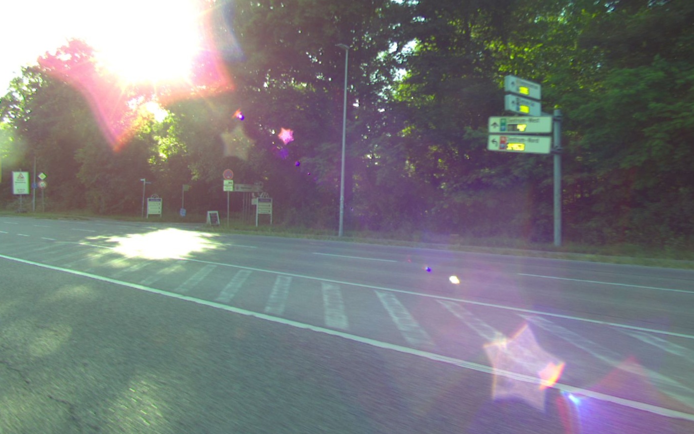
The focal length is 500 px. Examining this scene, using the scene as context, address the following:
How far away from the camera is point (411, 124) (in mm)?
22020

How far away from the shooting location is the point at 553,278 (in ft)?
31.7

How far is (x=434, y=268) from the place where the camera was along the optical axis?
11.1m

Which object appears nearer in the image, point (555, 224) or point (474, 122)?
point (555, 224)

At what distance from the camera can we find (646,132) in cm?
1466

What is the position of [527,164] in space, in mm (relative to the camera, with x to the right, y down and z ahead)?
(6534, -1873, 18140)

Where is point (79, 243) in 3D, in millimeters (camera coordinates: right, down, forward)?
(-10006, 940, 18267)

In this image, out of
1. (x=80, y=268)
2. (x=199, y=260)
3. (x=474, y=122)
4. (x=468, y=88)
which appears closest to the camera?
(x=80, y=268)

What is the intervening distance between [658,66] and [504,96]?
17.4 feet

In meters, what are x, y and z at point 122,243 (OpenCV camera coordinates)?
(-8.52, 0.95, 18.61)

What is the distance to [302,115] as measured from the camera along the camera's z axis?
2598cm

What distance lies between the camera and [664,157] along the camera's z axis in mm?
15191

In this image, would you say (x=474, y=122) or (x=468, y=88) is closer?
(x=468, y=88)

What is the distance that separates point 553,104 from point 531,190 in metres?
3.45

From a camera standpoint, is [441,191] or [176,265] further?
[441,191]

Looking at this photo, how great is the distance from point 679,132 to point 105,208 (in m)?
41.0

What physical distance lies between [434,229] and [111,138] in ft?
105

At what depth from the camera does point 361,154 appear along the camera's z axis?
23.0 m

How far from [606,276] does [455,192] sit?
1120cm

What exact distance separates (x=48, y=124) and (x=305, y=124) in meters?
39.5

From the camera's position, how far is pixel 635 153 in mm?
15802

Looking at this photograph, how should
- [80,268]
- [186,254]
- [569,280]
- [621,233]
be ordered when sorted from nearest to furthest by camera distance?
[569,280]
[80,268]
[186,254]
[621,233]

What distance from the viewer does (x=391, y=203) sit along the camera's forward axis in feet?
75.8
